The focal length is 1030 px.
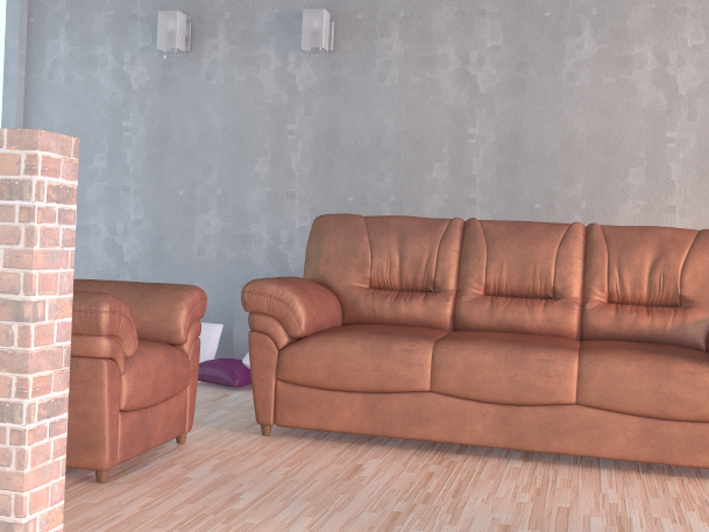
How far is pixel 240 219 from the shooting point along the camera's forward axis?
20.0ft

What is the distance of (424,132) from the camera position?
586cm

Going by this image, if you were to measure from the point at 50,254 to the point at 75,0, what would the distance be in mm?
4306

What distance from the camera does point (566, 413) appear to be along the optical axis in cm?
400

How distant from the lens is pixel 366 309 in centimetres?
477

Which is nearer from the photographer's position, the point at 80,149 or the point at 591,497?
the point at 591,497

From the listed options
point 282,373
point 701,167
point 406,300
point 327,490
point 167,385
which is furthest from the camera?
point 701,167

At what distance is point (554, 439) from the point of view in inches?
158

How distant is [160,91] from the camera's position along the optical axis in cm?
620

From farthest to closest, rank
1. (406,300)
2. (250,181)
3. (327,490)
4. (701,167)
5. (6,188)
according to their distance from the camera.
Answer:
(250,181) > (701,167) > (406,300) > (327,490) > (6,188)

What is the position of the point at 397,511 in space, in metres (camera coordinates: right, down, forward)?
(0.13, 0.76, 3.21)

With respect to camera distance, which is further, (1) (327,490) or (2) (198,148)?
(2) (198,148)

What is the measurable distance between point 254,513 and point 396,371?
1.18 m

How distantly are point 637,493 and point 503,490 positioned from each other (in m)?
0.48

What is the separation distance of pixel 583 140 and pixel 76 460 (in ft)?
11.3

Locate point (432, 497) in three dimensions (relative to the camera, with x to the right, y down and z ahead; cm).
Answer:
(26, 76, 341)

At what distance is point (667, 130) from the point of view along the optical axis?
5.57 meters

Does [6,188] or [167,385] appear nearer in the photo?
[6,188]

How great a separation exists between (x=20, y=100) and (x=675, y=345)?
13.7 ft

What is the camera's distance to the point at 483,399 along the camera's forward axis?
406 cm

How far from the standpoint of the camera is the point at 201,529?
289 cm

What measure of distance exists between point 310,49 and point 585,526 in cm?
357

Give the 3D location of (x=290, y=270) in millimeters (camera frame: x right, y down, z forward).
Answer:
(-377, 27, 6039)
